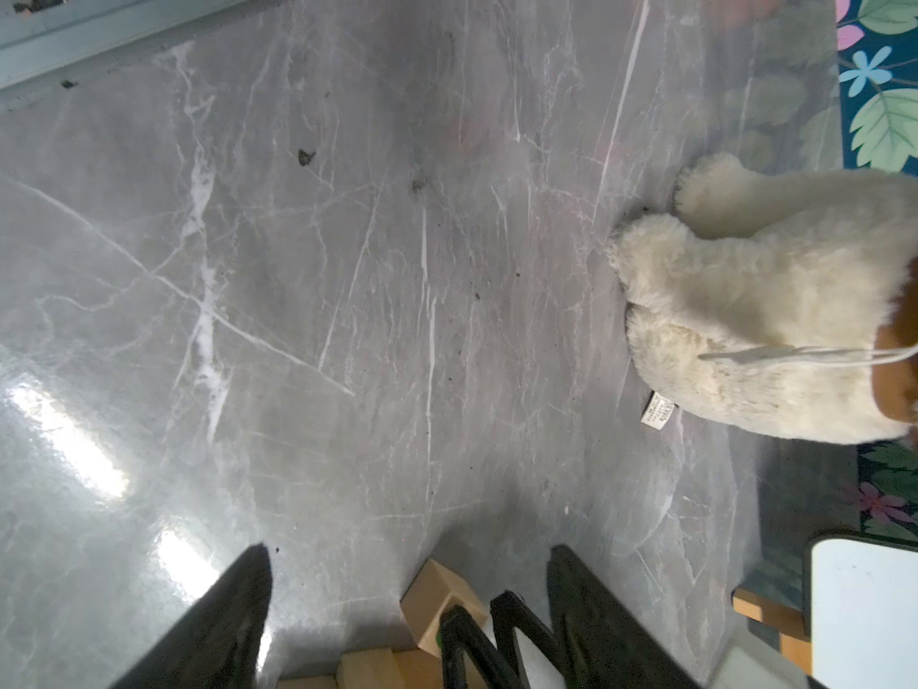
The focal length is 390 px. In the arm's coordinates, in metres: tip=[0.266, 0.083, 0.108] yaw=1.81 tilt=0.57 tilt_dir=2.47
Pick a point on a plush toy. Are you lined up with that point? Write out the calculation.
Plush toy: pixel (806, 288)
Spot straight below the gripper: (323, 436)
Gap right in the picture ≈ 0.189 m
Gap up in the picture ≈ 0.064 m
Picture right, in the arm's axes = (cos(yaw), sin(yaw)) = (cos(1.81), sin(1.81)) = (-0.237, 0.972)
Picture up, in the arm's axes = (-sin(yaw), cos(yaw)) = (-0.972, -0.237)
Move = gap right × picture right + gap up × picture up = 0.189 × (-0.237, 0.972) + 0.064 × (-0.972, -0.237) = (-0.107, 0.169) m
Target = tip + move = (0.266, 0.083) + (-0.107, 0.169) = (0.159, 0.252) m
Distance to move = √((-0.107)² + 0.169²) = 0.200 m
Lined up (within 0.02 m)? 0.200 ≥ 0.02, so no
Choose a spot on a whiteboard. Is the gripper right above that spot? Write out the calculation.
Whiteboard: pixel (871, 592)
Spot straight below the gripper: (323, 436)
Gap right in the picture ≈ 0.404 m
Gap up in the picture ≈ -0.156 m
Picture right, in the arm's axes = (cos(yaw), sin(yaw)) = (cos(1.81), sin(1.81)) = (-0.237, 0.972)
Picture up, in the arm's axes = (-sin(yaw), cos(yaw)) = (-0.972, -0.237)
Move = gap right × picture right + gap up × picture up = 0.404 × (-0.237, 0.972) + (-0.156) × (-0.972, -0.237) = (0.056, 0.430) m
Target = tip + move = (0.266, 0.083) + (0.056, 0.430) = (0.322, 0.513) m
Distance to move = √(0.056² + 0.430²) = 0.434 m
Lined up (within 0.02 m)? 0.434 ≥ 0.02, so no
